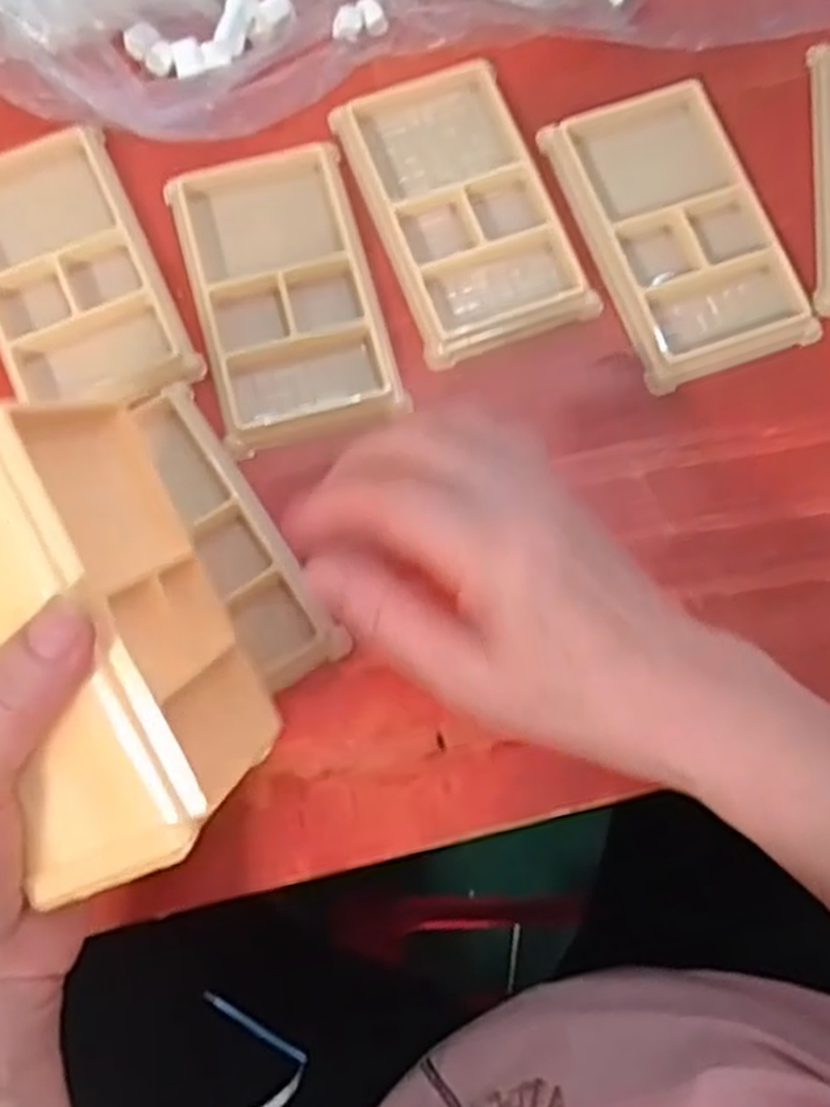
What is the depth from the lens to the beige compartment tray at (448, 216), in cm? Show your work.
Opposite edges: (415, 79), (521, 339)
Actual span across the view ≈ 12.8 cm
Apparent span = √((521 − 415)² + (339 − 79)²) = 281 px
Focal length ≈ 940 px
Depth = focal length × actual span ÷ apparent span = 940 × 12.8 ÷ 281 = 42.8 cm
